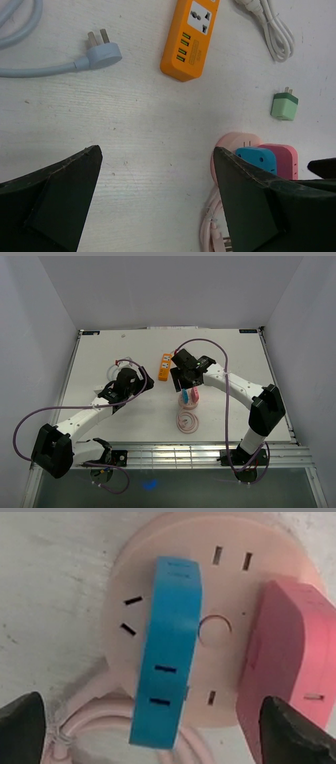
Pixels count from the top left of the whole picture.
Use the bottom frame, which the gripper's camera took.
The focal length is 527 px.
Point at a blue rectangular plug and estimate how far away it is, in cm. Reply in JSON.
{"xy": [165, 649], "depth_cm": 17.1}
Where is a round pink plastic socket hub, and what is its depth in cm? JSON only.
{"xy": [213, 535], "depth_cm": 21.3}
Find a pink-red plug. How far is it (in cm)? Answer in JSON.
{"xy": [296, 661], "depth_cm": 17.5}
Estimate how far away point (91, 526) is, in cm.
24.0
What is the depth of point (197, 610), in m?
0.17
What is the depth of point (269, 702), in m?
0.14
